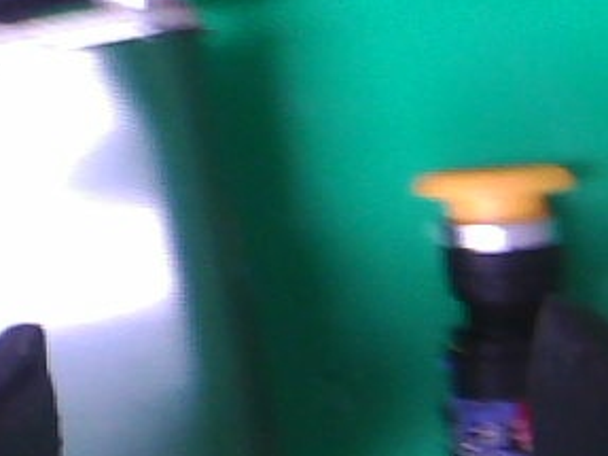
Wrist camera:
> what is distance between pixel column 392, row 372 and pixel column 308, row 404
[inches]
0.9
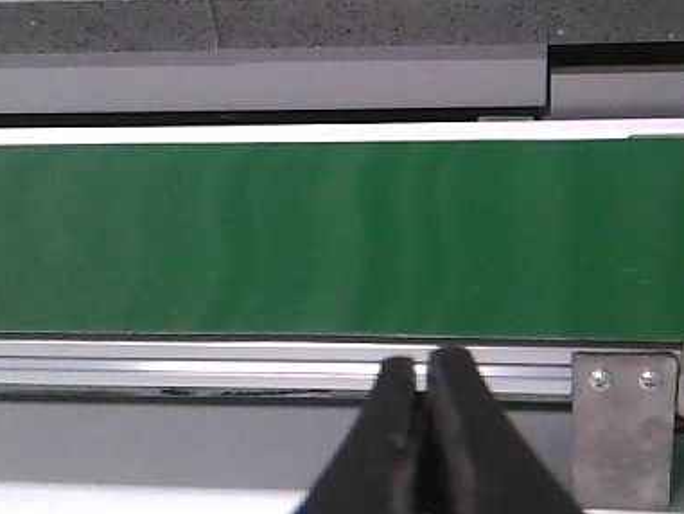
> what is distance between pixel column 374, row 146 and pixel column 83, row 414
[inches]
6.8
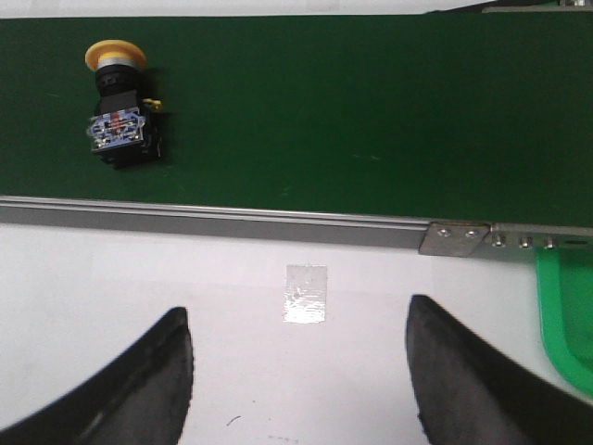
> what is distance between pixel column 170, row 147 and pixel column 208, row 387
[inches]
6.6
